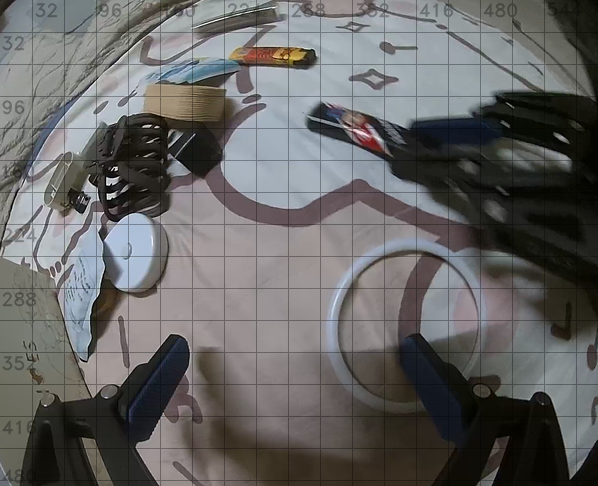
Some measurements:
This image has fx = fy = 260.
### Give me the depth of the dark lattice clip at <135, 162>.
135 mm

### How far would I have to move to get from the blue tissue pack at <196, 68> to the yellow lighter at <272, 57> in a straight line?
64 mm

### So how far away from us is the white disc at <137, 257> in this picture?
134 mm

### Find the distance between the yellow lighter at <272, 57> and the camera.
169 mm

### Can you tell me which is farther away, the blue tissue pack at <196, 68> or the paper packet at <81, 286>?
the blue tissue pack

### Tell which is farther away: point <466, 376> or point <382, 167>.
point <382, 167>

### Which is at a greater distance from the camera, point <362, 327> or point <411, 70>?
point <411, 70>

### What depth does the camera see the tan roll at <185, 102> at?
139 mm

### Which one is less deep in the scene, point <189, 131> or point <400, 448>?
point <400, 448>

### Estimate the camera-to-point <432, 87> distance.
146 mm

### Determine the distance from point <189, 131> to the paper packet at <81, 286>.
134 mm

